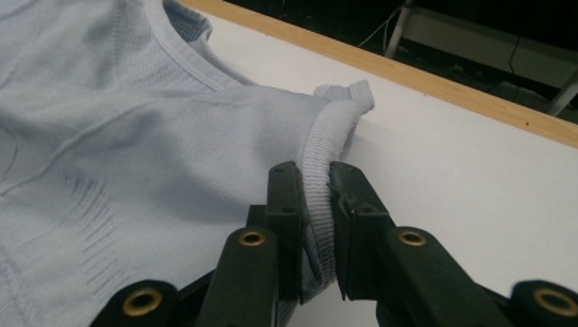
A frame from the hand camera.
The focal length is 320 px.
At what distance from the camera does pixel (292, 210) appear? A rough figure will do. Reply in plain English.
In camera coordinates, pixel (292, 210) has a depth of 8 centimetres.
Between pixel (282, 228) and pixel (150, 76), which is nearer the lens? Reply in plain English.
Depth-wise, of pixel (150, 76) and pixel (282, 228), the nearer is pixel (282, 228).
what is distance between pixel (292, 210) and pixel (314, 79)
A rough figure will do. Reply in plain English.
Between pixel (292, 210) and pixel (314, 79), the distance is 28 centimetres.
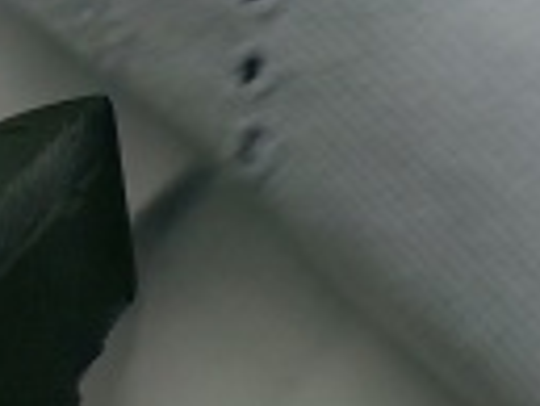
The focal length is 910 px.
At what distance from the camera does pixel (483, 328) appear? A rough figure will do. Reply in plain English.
In camera coordinates, pixel (483, 328) has a depth of 8 centimetres.
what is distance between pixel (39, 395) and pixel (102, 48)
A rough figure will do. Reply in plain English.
Between pixel (39, 395) and pixel (102, 48), the distance is 3 centimetres.
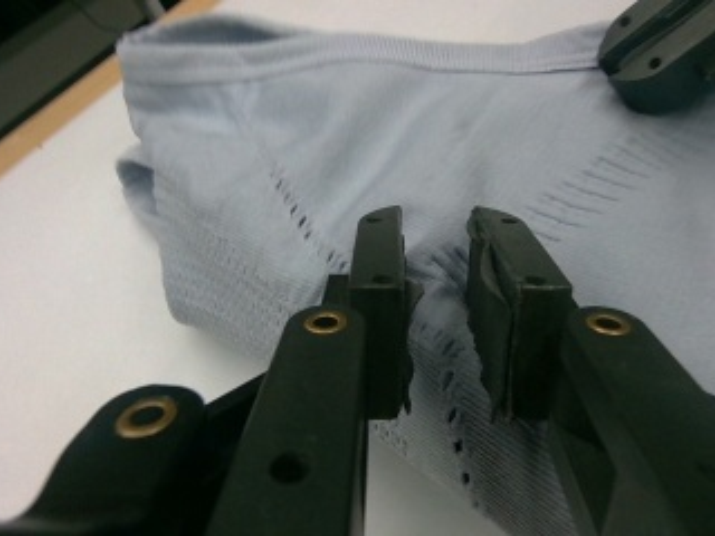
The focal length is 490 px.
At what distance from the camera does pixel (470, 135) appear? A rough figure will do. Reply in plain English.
In camera coordinates, pixel (470, 135) has a depth of 15 centimetres.
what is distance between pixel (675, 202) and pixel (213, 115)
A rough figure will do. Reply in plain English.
Between pixel (675, 202) and pixel (213, 115), the distance is 15 centimetres.
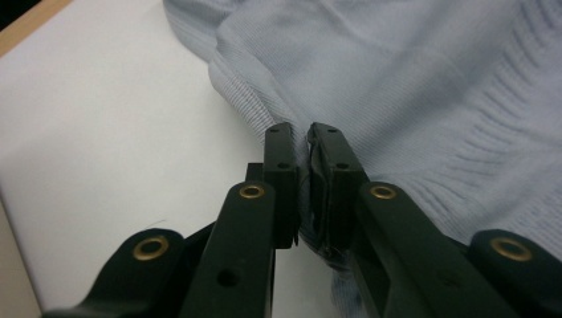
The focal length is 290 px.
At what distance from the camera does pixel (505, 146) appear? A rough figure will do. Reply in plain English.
In camera coordinates, pixel (505, 146) has a depth of 14 centimetres.
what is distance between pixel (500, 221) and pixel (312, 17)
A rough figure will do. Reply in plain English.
Between pixel (500, 221) and pixel (312, 17), the distance is 15 centimetres.
